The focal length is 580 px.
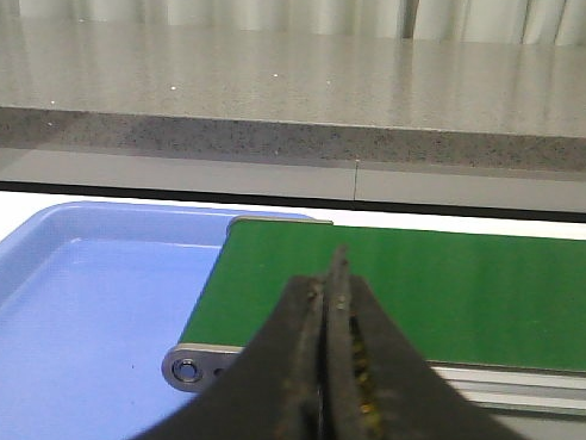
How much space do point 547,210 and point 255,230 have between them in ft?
1.149

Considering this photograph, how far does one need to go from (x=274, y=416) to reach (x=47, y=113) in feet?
2.012

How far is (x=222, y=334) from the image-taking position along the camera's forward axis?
1.073 ft

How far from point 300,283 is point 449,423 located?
0.049 metres

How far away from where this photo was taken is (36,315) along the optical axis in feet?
1.477

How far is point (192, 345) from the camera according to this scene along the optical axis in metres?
0.316

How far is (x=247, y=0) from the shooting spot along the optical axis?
1.137m

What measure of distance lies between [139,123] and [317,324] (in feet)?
1.796

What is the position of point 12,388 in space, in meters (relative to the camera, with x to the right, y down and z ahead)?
(-0.173, 0.103, 0.384)

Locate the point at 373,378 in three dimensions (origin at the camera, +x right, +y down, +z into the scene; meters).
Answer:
(0.011, 0.021, 0.079)

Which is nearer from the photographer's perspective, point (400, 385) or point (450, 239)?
point (400, 385)

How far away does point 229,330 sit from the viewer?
33.0 centimetres

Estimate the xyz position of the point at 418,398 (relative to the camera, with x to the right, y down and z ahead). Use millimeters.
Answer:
(16, 22, 74)

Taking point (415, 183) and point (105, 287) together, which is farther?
point (415, 183)

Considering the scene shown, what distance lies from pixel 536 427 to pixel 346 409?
0.932 ft

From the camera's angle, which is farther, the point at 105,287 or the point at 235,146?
the point at 235,146

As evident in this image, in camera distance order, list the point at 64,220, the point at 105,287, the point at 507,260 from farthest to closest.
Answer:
the point at 64,220 > the point at 105,287 > the point at 507,260

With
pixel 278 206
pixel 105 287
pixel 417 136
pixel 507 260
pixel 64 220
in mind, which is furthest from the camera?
pixel 278 206

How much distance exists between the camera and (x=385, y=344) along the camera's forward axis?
0.290ft

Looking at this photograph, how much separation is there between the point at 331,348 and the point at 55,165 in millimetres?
615

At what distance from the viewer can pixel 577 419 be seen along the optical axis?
0.328 m

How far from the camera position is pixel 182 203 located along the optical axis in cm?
64.0

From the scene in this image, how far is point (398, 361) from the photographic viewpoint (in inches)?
3.28
